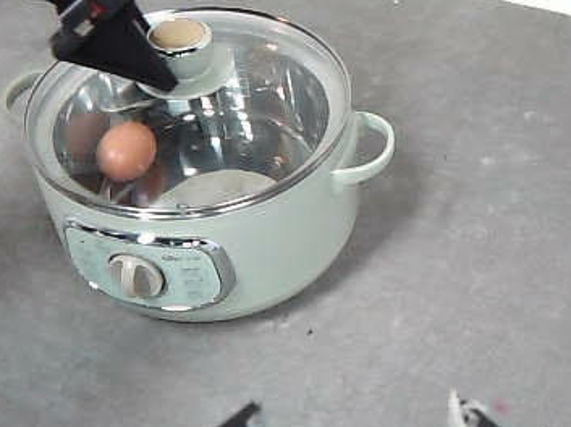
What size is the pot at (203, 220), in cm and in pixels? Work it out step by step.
True size ~ 23.4 cm
Edges: (59, 235), (350, 91)
Size in pixels = sqrt((350 - 59)**2 + (235 - 91)**2) = 325 px
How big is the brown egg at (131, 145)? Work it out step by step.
True size ~ 4.9 cm
Edges: (104, 173), (147, 130)
Size in pixels = sqrt((147 - 104)**2 + (173 - 130)**2) = 61 px
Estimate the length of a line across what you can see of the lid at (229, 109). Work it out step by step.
True size ~ 23.5 cm
Edges: (25, 123), (349, 101)
Size in pixels = sqrt((349 - 25)**2 + (123 - 101)**2) = 325 px
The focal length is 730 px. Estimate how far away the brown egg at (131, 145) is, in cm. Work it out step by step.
Depth = focal length * true size / size in pixels = 730 * 4.9 / 61 = 58.6 cm
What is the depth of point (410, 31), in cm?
81.9
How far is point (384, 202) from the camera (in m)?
0.659
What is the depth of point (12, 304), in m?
0.589
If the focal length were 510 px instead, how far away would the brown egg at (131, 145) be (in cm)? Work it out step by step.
Depth = focal length * true size / size in pixels = 510 * 4.9 / 61 = 41.0 cm
